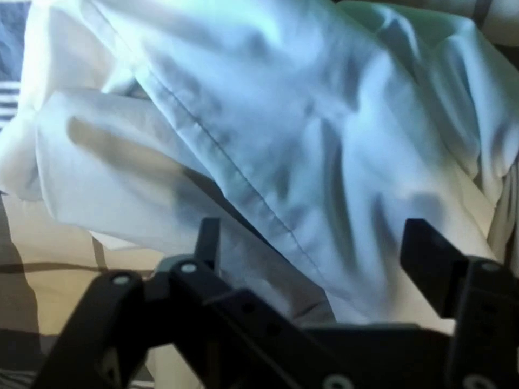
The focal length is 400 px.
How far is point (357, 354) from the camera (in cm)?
8.7
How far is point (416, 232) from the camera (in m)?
0.151
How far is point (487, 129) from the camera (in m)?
0.219
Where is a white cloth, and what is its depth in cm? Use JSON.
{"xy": [344, 107], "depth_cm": 22.2}
